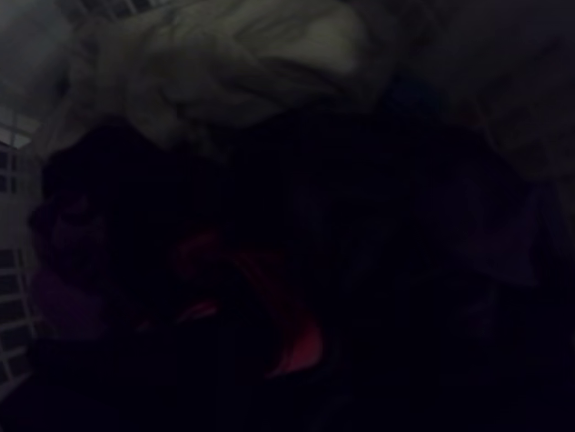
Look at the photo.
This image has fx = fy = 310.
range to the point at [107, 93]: 19 cm.
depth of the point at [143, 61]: 19 cm.
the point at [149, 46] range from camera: 19 cm.
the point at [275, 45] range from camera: 18 cm.
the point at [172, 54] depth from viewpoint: 19 cm.
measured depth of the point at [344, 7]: 18 cm.
